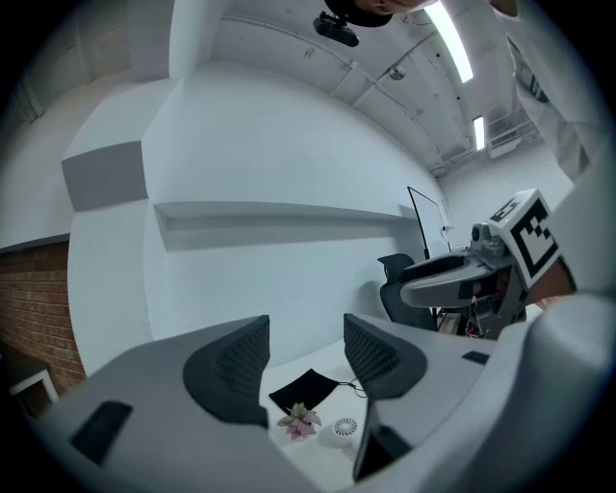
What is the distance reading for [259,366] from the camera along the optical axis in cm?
7.8

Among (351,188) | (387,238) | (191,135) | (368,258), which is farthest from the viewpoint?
(387,238)

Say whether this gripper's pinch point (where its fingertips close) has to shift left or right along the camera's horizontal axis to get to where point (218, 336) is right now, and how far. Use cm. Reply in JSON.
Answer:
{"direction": "left", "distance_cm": 5.4}

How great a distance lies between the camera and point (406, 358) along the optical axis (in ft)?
0.134

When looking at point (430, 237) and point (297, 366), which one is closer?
point (297, 366)

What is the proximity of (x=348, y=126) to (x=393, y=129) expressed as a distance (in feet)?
4.819

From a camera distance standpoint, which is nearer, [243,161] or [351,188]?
[243,161]

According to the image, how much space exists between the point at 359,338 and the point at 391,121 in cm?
292.4

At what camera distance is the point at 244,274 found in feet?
2.087

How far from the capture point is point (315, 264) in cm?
82.5

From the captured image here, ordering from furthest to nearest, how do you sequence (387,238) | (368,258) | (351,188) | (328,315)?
(387,238) → (368,258) → (351,188) → (328,315)

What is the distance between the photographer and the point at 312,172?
76.3cm

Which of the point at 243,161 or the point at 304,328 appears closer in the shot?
the point at 243,161

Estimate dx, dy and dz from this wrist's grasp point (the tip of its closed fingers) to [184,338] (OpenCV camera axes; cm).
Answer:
(-7.1, -0.5, -5.7)

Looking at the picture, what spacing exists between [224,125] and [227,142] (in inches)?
5.36

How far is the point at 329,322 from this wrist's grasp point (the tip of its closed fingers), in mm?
794

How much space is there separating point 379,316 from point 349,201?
34.92 inches

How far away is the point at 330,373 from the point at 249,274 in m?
0.545

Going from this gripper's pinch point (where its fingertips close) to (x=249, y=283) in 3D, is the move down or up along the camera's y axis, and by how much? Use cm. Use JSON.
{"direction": "down", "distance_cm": 12.9}

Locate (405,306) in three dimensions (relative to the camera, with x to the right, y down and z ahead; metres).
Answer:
(0.574, 0.363, 0.709)

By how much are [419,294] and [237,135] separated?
2.946 ft

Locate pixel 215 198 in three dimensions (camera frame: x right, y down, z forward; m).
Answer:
(-0.351, -0.175, 0.490)

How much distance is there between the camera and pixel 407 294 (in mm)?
128

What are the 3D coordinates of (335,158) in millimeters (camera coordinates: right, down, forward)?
(199, -598, 912)

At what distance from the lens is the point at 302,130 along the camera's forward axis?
832 millimetres

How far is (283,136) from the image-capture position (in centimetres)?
73.6

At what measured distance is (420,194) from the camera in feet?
4.110
